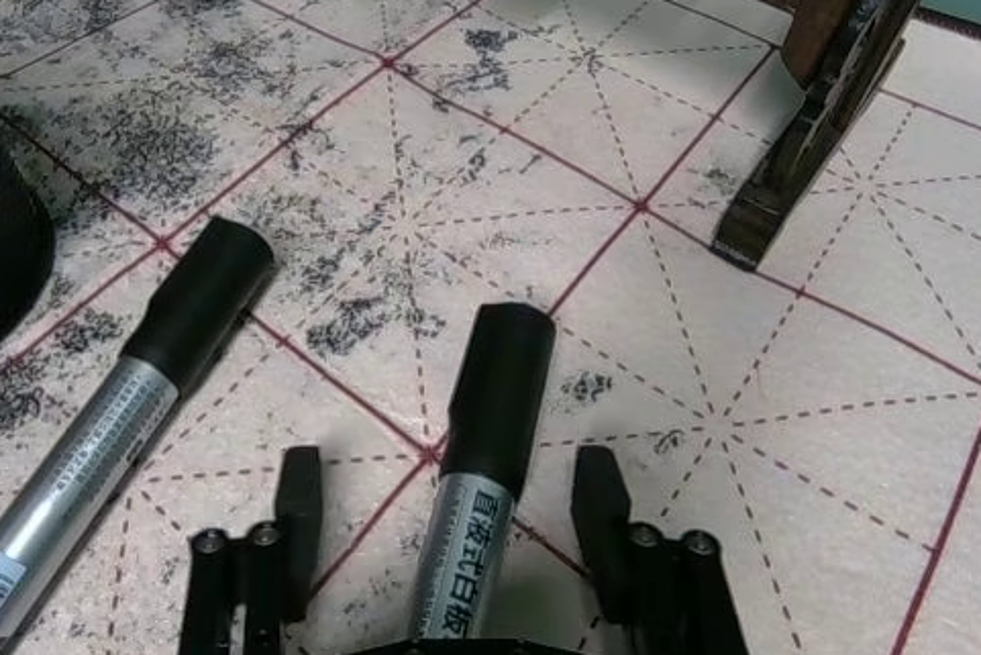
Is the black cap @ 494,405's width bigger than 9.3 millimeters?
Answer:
yes
